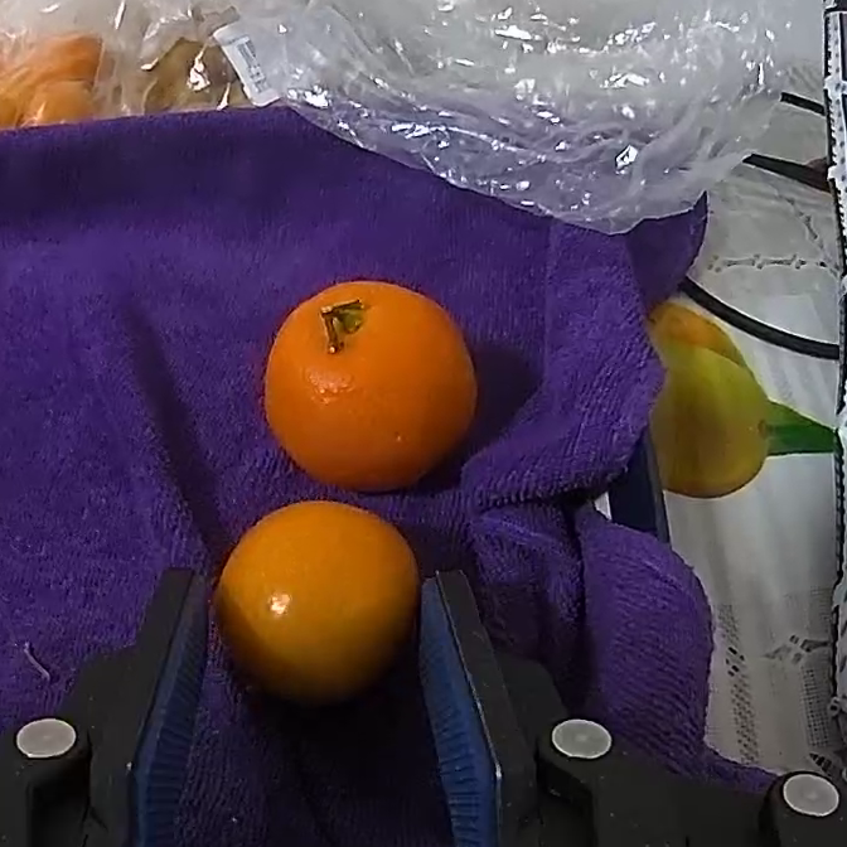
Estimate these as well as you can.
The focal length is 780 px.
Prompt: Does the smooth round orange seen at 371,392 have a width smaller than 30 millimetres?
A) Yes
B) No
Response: B) No

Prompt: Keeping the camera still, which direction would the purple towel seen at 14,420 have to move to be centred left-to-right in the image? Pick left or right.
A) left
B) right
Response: B) right

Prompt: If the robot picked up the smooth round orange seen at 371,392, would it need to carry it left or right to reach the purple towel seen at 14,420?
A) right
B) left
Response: B) left

